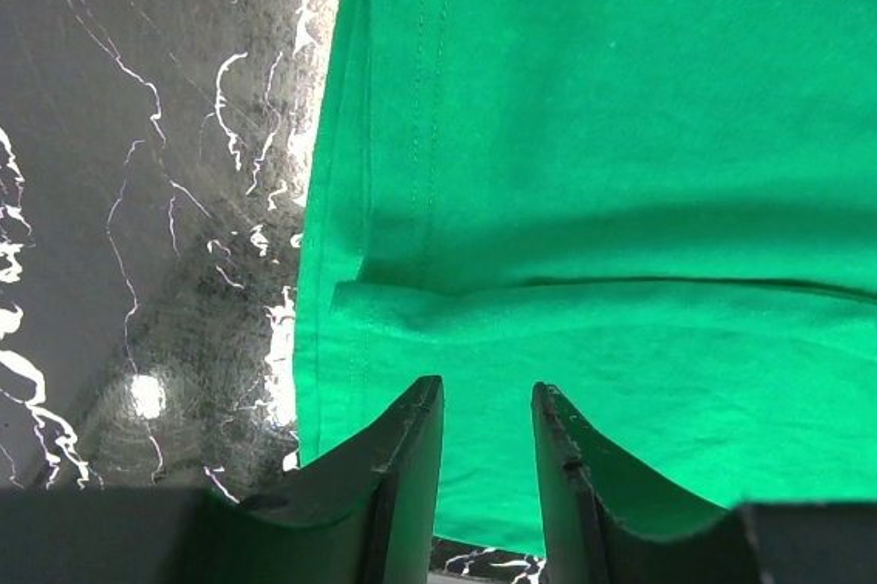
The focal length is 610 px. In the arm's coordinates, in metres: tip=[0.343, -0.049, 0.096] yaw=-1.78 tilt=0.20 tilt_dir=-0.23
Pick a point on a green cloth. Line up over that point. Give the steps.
Green cloth: pixel (667, 179)
Spot straight below the gripper: (490, 235)
Error right in the picture: about 0.057 m
Error up in the picture: about 0.021 m
Picture right, in the arm's axes = (cos(yaw), sin(yaw)) = (cos(-1.78), sin(-1.78)) = (-0.208, -0.978)
Picture up, in the arm's axes = (-sin(yaw), cos(yaw)) = (0.978, -0.208)
Move = error right * picture right + error up * picture up = 0.057 * (-0.208, -0.978) + 0.021 * (0.978, -0.208) = (0.009, -0.060) m
Target = tip + move = (0.343, -0.049) + (0.009, -0.060) = (0.352, -0.109) m
Length of the move = sqrt(0.009^2 + (-0.060)^2) = 0.061 m
Lined up to begin with (within 0.02 m)? 0.061 >= 0.02, so no
